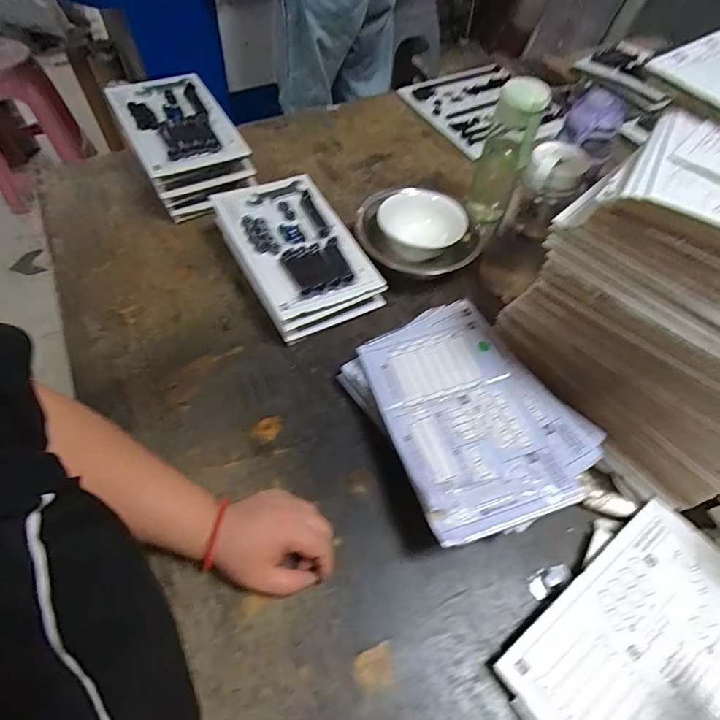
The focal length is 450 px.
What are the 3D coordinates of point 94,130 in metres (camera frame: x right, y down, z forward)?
(-1.305, -1.129, 2.202)

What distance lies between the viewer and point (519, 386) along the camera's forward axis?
50.4 centimetres

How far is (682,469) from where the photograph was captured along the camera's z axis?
0.46 m

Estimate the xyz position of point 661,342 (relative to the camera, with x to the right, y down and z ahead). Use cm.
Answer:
(26.1, -1.5, 38.7)

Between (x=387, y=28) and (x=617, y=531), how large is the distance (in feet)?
4.74

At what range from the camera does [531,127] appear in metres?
0.62

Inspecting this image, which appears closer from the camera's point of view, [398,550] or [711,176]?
[711,176]

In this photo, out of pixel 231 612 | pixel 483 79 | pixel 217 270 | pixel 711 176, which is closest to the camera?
pixel 711 176

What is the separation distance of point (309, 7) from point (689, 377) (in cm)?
119.2

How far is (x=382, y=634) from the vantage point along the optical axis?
41.8 centimetres

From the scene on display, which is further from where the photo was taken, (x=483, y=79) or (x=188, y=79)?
(x=483, y=79)

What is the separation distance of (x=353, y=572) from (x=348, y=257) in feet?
1.27

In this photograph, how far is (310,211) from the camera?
0.66m

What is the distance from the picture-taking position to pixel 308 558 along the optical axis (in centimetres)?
41.5

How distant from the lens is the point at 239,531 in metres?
0.41

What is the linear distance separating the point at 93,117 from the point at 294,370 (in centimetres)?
221.5

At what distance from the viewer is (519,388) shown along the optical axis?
503 mm

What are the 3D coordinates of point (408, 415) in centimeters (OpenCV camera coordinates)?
(5.2, 5.9, 48.3)

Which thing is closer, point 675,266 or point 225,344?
point 675,266

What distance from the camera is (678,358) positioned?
1.276 ft

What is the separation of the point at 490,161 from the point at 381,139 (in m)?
0.29

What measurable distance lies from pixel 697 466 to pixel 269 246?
1.782ft

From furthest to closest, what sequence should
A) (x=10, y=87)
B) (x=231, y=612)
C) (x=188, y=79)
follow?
(x=10, y=87), (x=188, y=79), (x=231, y=612)
